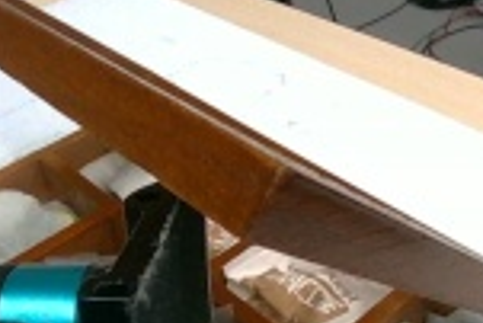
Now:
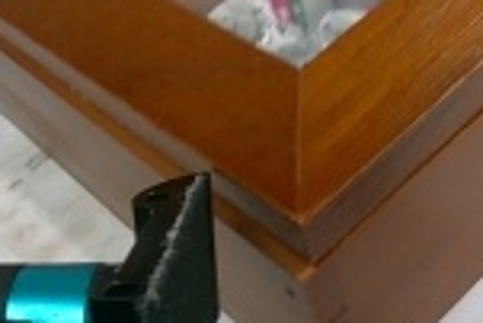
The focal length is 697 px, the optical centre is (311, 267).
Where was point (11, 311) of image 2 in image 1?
on the gripper
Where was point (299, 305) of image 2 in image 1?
out of view
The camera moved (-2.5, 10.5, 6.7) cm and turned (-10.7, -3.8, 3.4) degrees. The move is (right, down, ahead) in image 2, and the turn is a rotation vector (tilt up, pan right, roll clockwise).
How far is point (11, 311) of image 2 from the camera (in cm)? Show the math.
In image 1: it moves with the camera, so can't triangulate
Depth ~ 8.3 cm
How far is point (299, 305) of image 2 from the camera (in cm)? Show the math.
In image 1: out of view, so can't triangulate
Depth ~ 10.6 cm
